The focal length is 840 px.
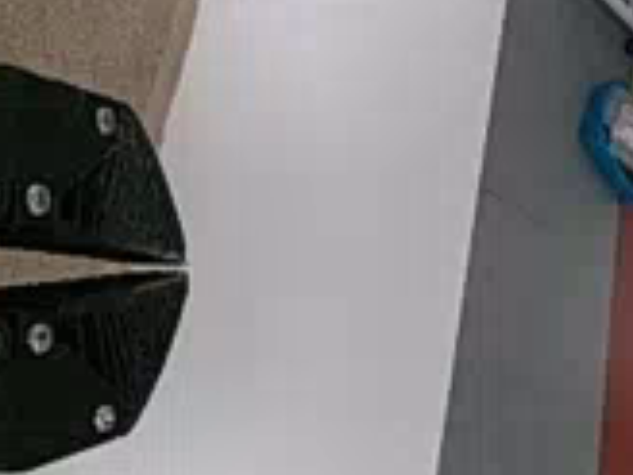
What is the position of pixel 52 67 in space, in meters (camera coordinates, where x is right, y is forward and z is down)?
(-0.090, 0.317, -0.059)

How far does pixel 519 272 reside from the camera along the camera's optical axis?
1.86m

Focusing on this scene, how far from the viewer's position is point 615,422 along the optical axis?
2099 millimetres

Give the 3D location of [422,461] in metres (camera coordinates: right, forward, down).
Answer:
(0.056, 0.431, 0.117)

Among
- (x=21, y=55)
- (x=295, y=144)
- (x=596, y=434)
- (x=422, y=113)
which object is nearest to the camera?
(x=21, y=55)

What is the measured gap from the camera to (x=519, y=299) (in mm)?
1856

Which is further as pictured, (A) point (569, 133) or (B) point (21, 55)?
(A) point (569, 133)

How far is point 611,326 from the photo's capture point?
2129 millimetres

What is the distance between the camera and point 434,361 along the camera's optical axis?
0.45 metres

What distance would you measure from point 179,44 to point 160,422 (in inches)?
5.90

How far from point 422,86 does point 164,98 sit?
0.17 m

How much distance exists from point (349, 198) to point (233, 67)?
84 mm

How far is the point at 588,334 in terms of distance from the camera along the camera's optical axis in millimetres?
2044

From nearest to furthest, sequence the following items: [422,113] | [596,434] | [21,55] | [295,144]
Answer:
[21,55] → [295,144] → [422,113] → [596,434]

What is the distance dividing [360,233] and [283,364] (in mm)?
79

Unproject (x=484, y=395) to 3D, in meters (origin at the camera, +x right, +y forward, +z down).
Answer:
(0.358, 1.740, 0.336)

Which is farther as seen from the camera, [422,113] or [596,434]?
[596,434]

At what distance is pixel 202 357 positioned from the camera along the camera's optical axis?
1.160 feet

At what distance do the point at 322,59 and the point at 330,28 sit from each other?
0.67 inches

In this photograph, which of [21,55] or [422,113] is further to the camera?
[422,113]

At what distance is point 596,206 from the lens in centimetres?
211.5

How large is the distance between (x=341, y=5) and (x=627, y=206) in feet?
6.58

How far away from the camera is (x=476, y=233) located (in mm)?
1765
